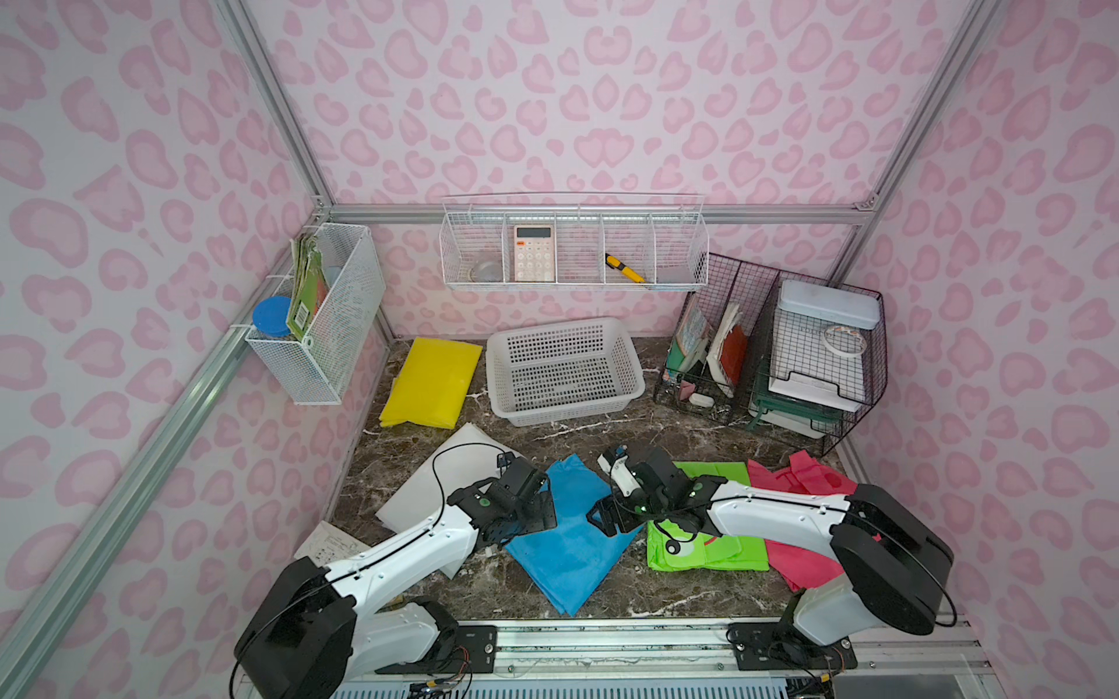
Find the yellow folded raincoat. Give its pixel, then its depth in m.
(432, 384), 1.123 m
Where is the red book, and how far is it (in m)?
(727, 358), 1.082 m
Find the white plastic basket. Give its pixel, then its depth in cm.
(547, 372), 114.7 cm
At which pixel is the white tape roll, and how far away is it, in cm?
(831, 329), 94.9 cm
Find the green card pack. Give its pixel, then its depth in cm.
(310, 290), 74.3 cm
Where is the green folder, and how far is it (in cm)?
(676, 359), 112.0 cm
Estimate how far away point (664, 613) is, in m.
0.79
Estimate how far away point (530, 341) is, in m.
1.13
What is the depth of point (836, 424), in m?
0.93
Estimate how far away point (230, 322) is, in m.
0.71
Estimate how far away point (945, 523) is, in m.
0.83
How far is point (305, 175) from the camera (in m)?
0.88
